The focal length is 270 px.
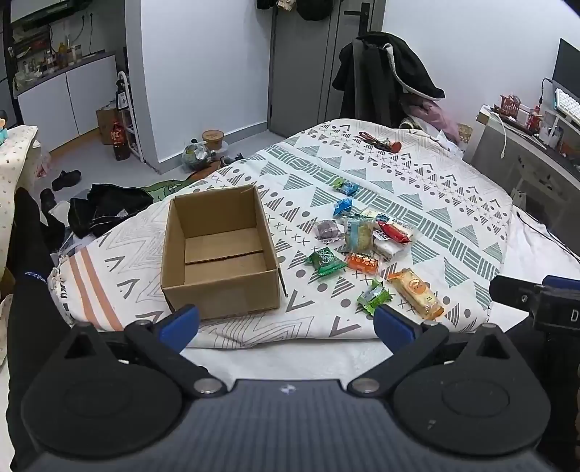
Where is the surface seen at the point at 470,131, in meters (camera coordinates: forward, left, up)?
(1.011, -0.893, 0.537)

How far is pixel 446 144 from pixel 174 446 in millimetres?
1067

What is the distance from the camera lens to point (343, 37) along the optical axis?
1.197 m

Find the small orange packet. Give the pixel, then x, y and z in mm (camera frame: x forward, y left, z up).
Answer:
[363,261], at (443, -128, -33)

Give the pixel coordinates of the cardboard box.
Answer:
[221,254]

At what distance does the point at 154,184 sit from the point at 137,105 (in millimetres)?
496

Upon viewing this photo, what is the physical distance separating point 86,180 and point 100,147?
513 mm

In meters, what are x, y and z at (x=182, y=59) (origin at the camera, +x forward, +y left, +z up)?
(1.159, 0.580, 1.011)

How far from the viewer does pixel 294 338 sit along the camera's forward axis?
0.357 metres

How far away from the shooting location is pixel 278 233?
0.528 metres

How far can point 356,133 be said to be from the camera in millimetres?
896

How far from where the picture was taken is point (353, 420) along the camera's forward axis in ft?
0.156

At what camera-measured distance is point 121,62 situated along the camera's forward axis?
1655 millimetres

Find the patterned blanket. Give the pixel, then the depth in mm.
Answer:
(453, 225), 556 mm

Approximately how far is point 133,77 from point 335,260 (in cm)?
150.5

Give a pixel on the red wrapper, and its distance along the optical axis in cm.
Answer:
(393, 232), 47.4 cm

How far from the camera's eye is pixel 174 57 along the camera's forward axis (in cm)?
111.9

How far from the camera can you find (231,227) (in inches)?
20.33

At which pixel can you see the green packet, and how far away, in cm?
(325,260), 43.8 cm

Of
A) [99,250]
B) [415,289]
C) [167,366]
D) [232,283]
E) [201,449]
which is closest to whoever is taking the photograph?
[201,449]

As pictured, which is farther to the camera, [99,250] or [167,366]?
[99,250]

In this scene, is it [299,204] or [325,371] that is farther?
[299,204]
